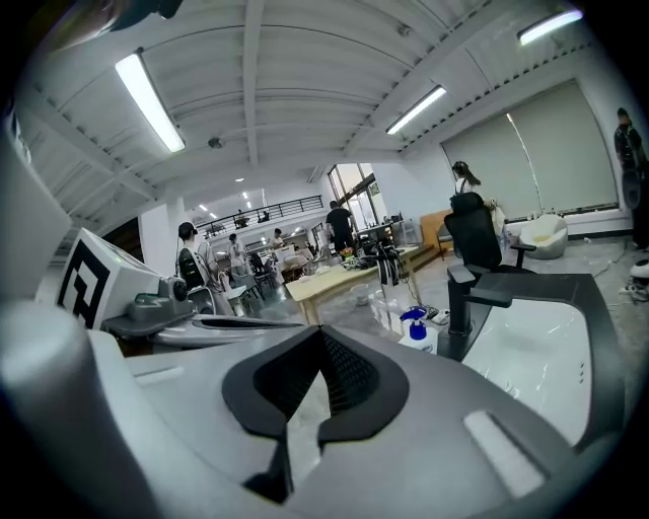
How far does the camera sit from the point at [395, 251]? Use feet. Round it.
5

What's the camera depth reading for the point at [402, 297]? Use feet. Round it.
7

Tell me how far into the scene the point at [190, 184] sits, measured from the camera. Use feet. Round it.
7

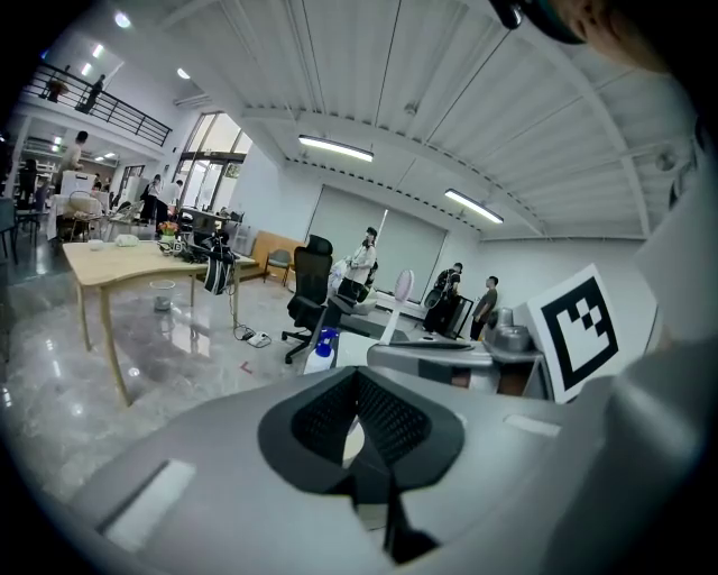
How far does the camera sit from the point at [272, 201]? Use feet. Round it.
12

What's the camera depth reading for the point at [291, 242]? Use feet. Round it.
13

Tell me how far into the scene the point at [203, 344] sits, measured from the camera. Use feet. Round it.
4

